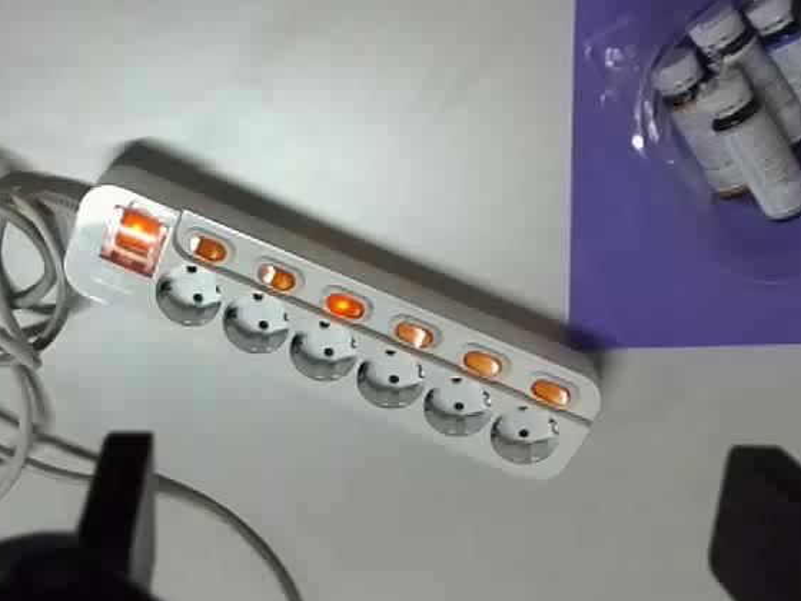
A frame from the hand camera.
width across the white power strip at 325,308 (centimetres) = 9.0
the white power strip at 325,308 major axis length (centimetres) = 31.3
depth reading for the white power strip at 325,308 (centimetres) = 59.5
